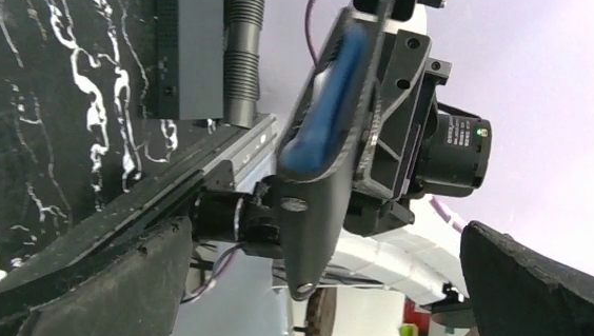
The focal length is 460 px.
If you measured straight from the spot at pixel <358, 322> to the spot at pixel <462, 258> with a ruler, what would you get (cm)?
The distance is about 270.6 cm.
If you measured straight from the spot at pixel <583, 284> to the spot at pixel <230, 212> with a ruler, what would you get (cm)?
The distance is about 46.4 cm.
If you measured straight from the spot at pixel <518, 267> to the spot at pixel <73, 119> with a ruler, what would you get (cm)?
The distance is about 35.5 cm.
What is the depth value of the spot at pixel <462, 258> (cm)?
Somewhere near 14.4 cm.
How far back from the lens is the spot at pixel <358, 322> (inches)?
The spot at pixel <358, 322> sits about 105.4 in away.
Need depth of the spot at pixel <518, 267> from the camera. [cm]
It's roughly 10.0 cm from the lens.
